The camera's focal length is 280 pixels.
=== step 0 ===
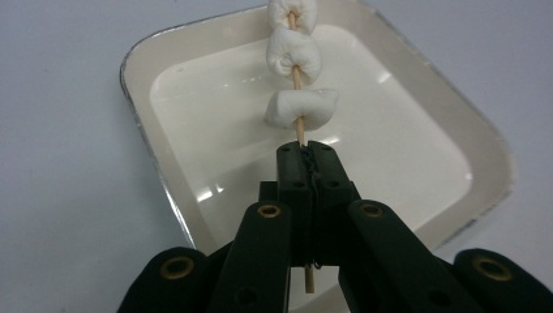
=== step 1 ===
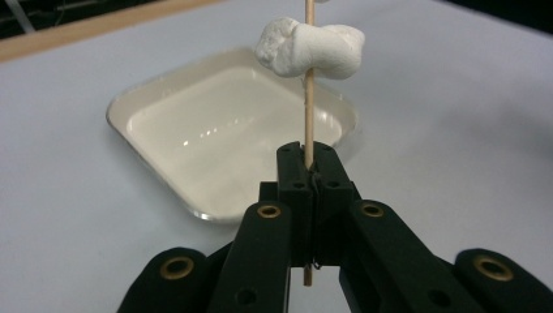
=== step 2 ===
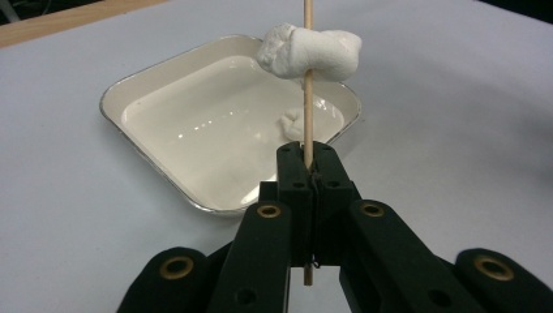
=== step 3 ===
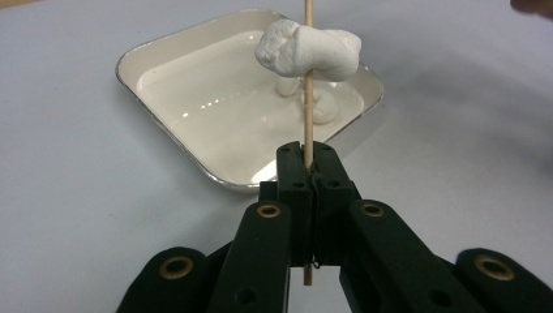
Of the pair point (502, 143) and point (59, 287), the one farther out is point (502, 143).
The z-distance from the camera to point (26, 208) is 14.8 cm.
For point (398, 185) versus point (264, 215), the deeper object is point (398, 185).
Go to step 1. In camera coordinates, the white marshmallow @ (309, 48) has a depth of 10.1 cm.
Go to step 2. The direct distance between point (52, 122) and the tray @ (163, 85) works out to 8.4 cm.
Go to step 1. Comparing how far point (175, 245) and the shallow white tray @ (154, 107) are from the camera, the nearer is point (175, 245).
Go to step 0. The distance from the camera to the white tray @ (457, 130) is 15.0 cm.
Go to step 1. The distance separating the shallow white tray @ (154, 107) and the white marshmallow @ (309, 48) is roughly 17.9 cm.
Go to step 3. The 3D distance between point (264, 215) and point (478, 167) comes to 19.2 cm.
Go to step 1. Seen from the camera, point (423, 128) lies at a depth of 24.3 cm.
